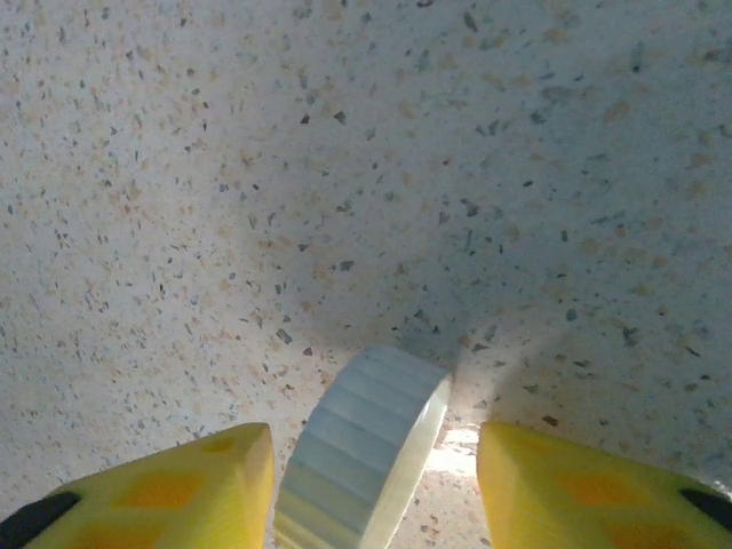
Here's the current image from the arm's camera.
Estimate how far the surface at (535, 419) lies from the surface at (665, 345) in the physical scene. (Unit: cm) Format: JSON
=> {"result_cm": 2.8}
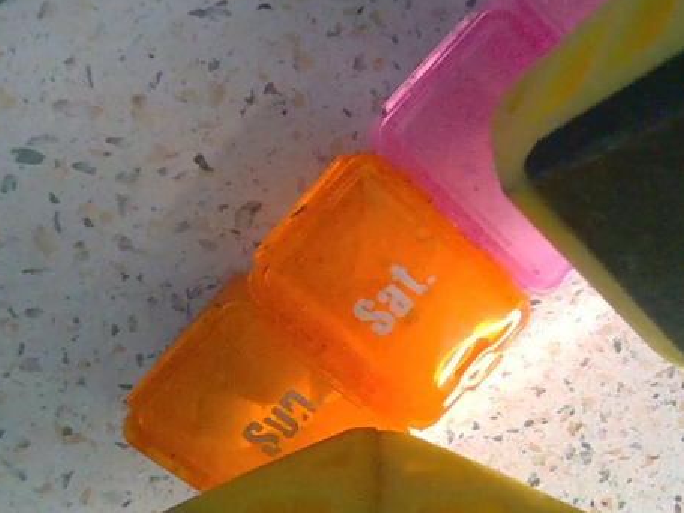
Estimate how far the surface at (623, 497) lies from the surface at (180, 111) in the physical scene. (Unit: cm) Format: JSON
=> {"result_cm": 12.1}
